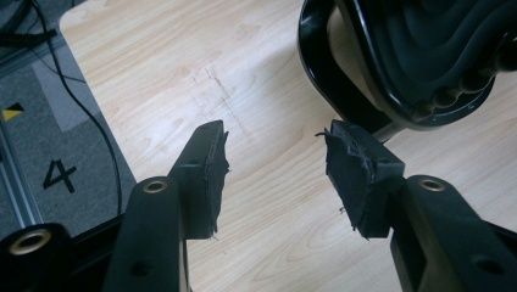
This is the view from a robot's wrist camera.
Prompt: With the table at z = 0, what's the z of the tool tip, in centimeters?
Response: 23

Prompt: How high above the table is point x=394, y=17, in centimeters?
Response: 14

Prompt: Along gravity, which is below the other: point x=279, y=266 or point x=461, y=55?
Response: point x=279, y=266

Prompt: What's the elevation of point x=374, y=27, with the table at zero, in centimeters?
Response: 14

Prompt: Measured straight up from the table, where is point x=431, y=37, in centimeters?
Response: 12

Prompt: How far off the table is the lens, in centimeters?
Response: 34

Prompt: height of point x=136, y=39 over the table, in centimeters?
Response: 0

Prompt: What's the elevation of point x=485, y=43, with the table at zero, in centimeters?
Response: 11

